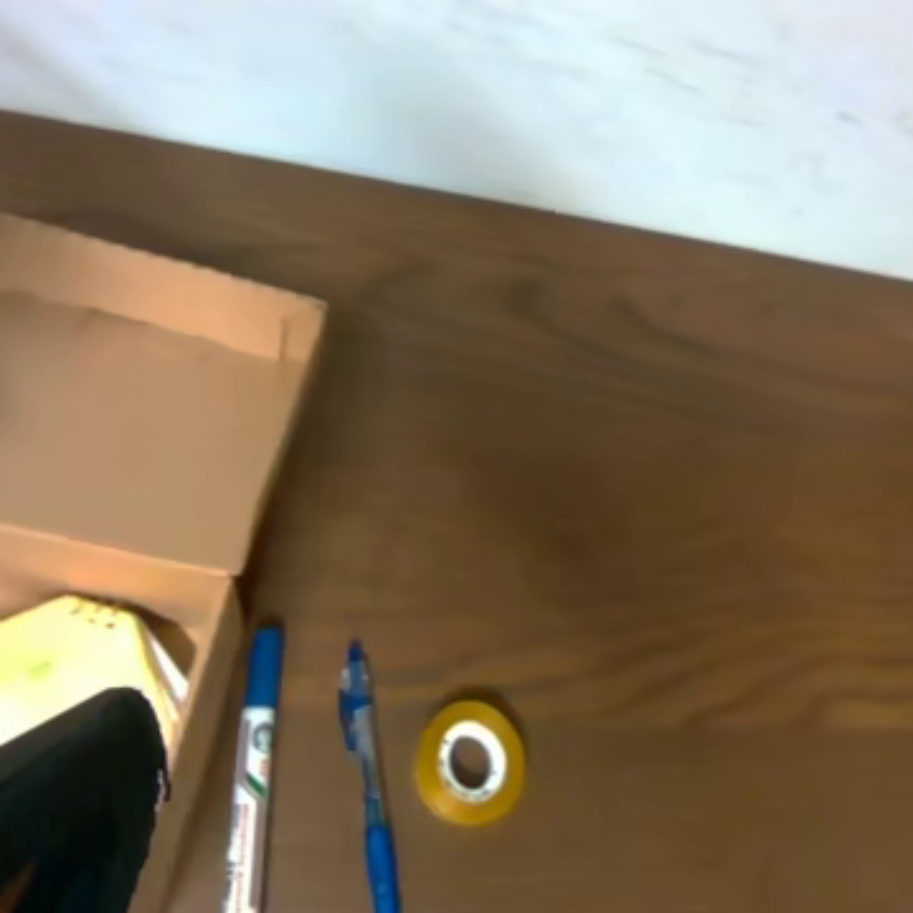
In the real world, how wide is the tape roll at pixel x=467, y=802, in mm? Approx. 53mm.
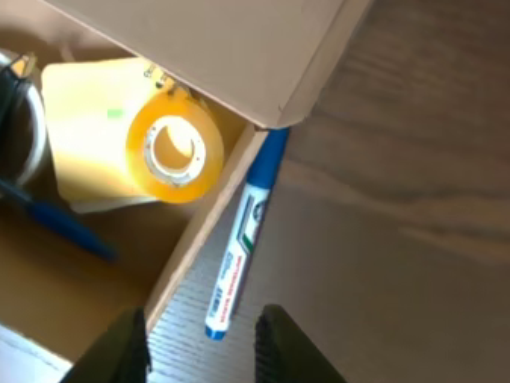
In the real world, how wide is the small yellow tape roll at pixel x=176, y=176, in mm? Approx. 53mm.
